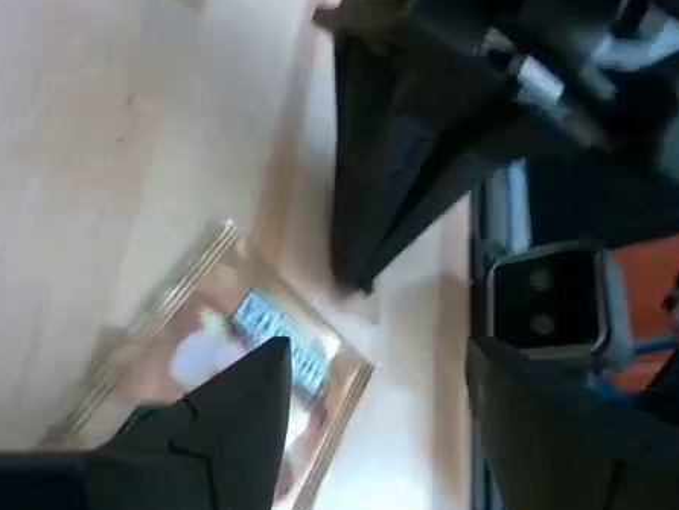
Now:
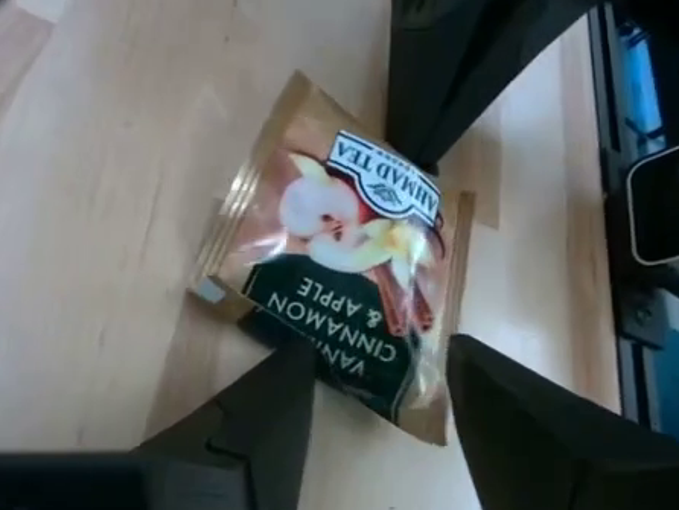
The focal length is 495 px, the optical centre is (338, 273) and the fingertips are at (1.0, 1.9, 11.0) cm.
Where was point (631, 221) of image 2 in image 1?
[490, 314]
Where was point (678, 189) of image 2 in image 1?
[527, 295]
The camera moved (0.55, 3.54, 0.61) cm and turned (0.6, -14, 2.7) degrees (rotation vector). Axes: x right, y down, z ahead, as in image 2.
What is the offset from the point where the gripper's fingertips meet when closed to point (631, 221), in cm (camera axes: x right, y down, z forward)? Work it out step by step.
In image 1: (490, 314)
Lens distortion: small
Without the rotation = (490, 314) rotated by (-0.6, 14, -2.7) degrees = (639, 313)
Shift in y = 313 - 221 = 92 px
Pixels from centre = 313 - 273 = 40 px
Depth = (focal length × move down - pixels from centre × move ahead) / shift = (495 × 3.54 - 40 × 0.61) / 92 = (1752.3 - 24.4) / 92 = 1727.9 / 92 = 18.8 cm
Right of the camera = (x - centre x) × depth / focal length = (631 - 338) × 18.8 / 495 = 11.1 cm
Down from the camera = (y - centre y) × depth / focal length = (221 - 273) × 18.8 / 495 = -2.0 cm
Offset = (right, down, depth) - fingertips = (11.1, -2.0, 18.8) - (1.0, 1.9, 11.0) = (10.1, -3.9, 7.8) cm
Between the fingers? no
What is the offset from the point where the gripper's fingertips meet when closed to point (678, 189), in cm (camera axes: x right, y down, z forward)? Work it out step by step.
In image 1: (527, 295)
Lens distortion: small
Without the rotation = (527, 295) rotated by (-0.6, 14, -2.7) degrees = (685, 290)
Shift in y = 290 - 189 = 101 px
Pixels from centre = 290 - 273 = 17 px
Depth = (focal length × move down - pixels from centre × move ahead) / shift = (495 × 3.54 - 17 × 0.61) / 101 = (1752.3 - 10.37) / 101 = 1741.93 / 101 = 17.2 cm
Right of the camera = (x - centre x) × depth / focal length = (678 - 338) × 17.2 / 495 = 11.8 cm
Down from the camera = (y - centre y) × depth / focal length = (189 - 273) × 17.2 / 495 = -2.9 cm
Offset = (right, down, depth) - fingertips = (11.8, -2.9, 17.2) - (1.0, 1.9, 11.0) = (10.8, -4.8, 6.2) cm
Between the fingers? no
